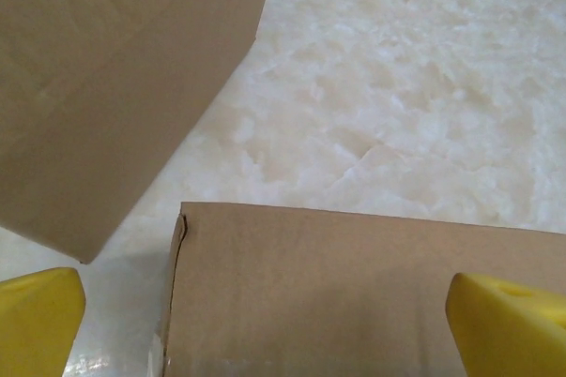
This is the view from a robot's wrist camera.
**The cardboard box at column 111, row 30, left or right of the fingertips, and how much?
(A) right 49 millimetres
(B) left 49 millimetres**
(B)

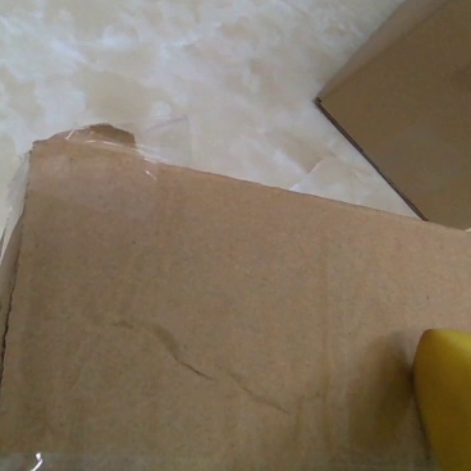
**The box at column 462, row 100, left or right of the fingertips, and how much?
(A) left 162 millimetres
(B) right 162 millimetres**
(B)

